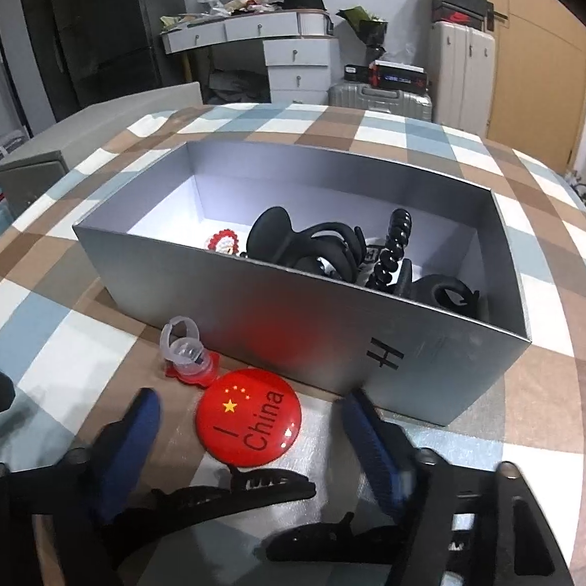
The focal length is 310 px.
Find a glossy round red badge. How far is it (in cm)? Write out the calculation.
Location: (248, 417)
Opposite edges: (193, 418), (302, 418)
Size in the image = 302 − 193 = 109 px
Actual size ≈ 4.4 cm
Distance = focal length × actual size ÷ size in the image = 310 × 4.4 ÷ 109 = 12.5 cm
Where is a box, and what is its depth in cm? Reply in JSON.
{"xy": [296, 324], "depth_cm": 10.1}
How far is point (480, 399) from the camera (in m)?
0.11
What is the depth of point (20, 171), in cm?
41.8
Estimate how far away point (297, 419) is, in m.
0.12
